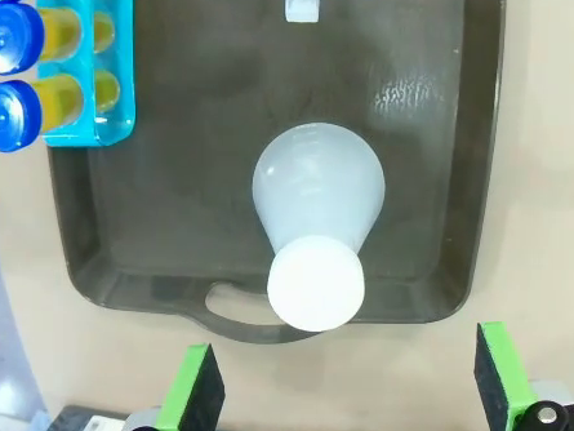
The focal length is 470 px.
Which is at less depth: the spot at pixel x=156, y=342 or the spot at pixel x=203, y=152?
The spot at pixel x=203, y=152.
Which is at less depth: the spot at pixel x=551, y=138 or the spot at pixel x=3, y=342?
The spot at pixel x=551, y=138.
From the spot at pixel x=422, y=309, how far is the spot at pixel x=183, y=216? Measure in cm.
18.2 cm.
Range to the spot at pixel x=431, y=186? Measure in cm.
30.7 cm.
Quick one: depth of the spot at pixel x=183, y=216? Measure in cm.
32.7 cm.
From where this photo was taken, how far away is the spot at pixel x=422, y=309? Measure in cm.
32.0 cm.
